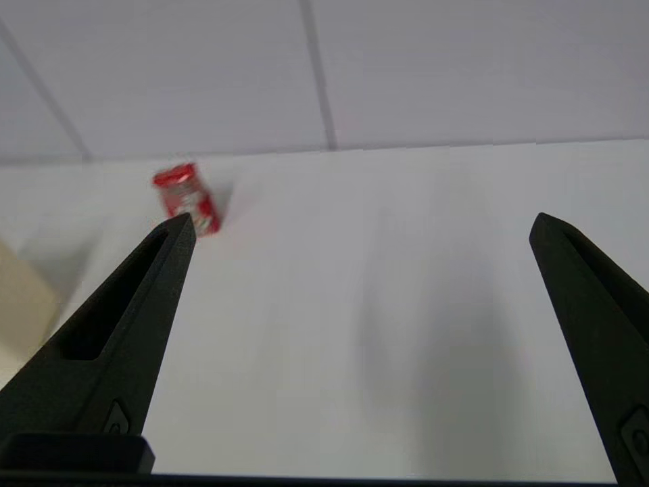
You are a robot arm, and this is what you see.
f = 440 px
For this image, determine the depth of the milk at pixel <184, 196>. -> 48.9 centimeters
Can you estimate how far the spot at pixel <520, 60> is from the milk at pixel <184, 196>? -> 42.0 centimeters
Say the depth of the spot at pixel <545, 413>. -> 34.9 centimeters
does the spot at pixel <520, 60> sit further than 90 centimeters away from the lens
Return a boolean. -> false
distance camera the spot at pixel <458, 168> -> 59.0 centimeters
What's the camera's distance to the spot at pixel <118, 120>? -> 59.9 centimeters
